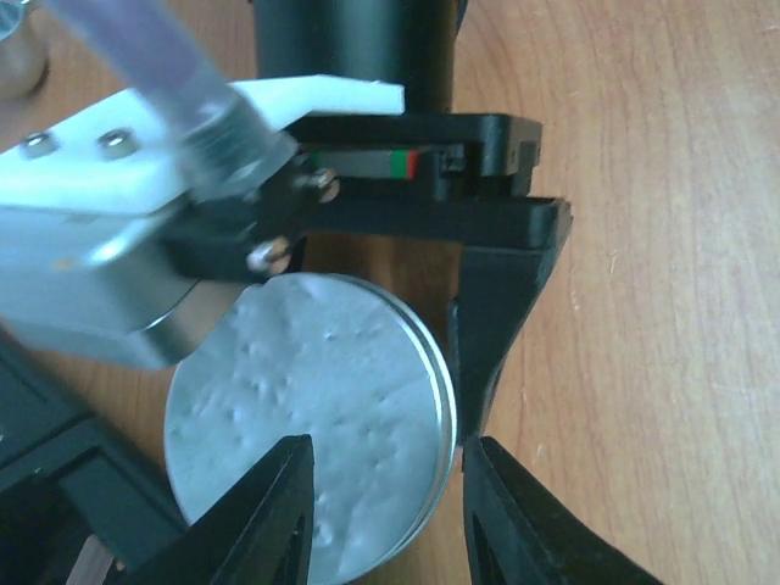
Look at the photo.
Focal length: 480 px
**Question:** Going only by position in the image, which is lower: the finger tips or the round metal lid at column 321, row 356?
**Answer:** The finger tips.

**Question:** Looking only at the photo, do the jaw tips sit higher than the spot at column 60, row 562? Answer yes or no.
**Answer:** Yes.

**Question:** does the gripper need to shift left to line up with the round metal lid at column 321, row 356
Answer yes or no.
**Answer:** Yes.

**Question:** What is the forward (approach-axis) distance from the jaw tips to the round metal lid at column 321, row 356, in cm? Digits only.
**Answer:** 3.8

